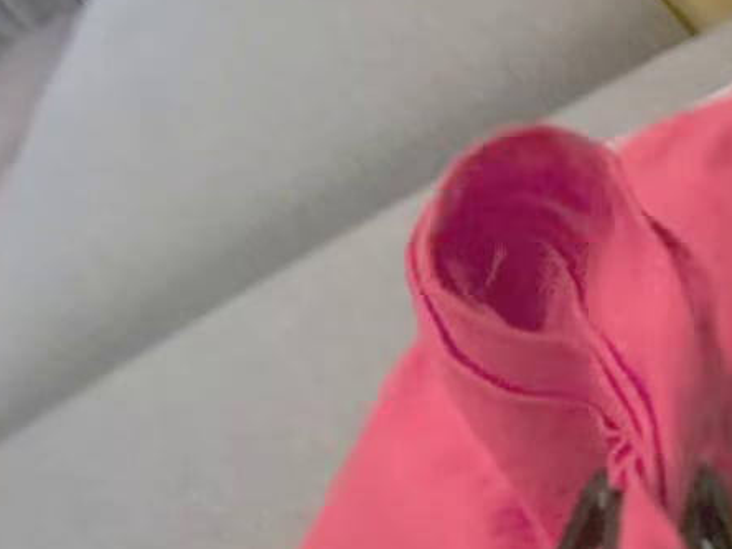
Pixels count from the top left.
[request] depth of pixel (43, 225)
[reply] Approx. 66.8 centimetres
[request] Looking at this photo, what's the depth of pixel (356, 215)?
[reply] Approx. 53.3 centimetres
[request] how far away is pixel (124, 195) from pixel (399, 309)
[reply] Approx. 35.6 centimetres
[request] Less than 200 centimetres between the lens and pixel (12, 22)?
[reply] No
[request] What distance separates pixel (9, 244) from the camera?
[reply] Approx. 68.9 centimetres
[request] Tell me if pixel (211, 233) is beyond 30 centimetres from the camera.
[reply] Yes
